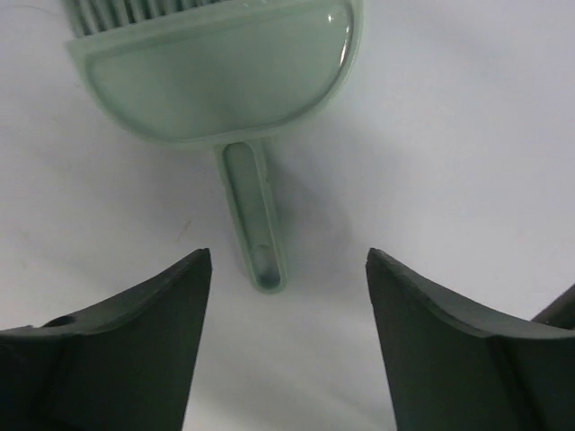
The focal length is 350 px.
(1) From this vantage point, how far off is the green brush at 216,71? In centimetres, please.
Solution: 14.6 centimetres
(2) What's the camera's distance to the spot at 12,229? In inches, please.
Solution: 7.5 inches
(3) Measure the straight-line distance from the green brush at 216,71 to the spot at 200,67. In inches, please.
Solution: 0.3 inches
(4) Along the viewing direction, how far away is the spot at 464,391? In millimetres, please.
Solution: 67 millimetres
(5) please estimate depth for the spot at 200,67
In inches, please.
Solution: 5.7 inches
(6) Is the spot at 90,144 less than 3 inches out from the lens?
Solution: no
